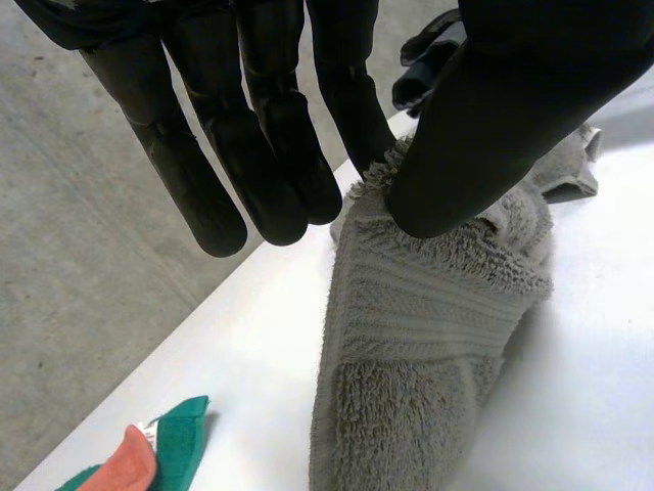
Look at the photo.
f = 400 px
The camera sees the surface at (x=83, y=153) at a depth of 594 mm.
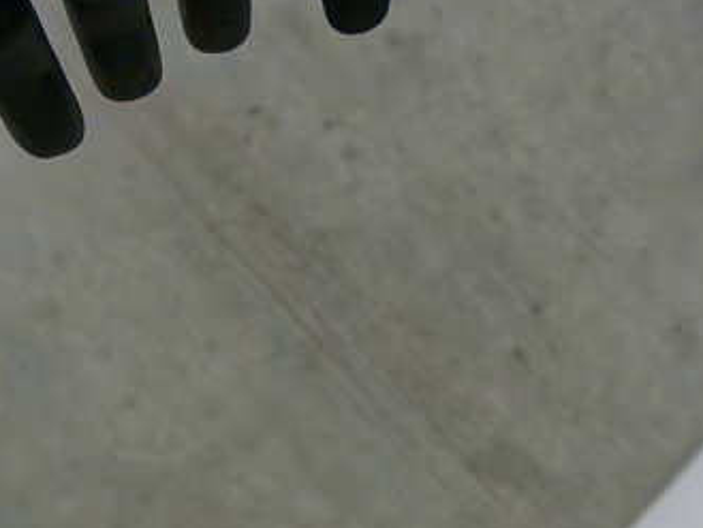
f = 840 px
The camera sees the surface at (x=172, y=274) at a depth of 613 mm.
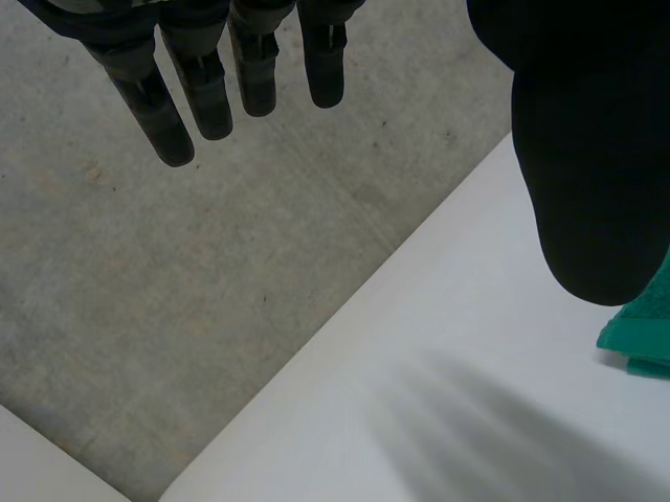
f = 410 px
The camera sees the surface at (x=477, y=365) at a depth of 318 mm.
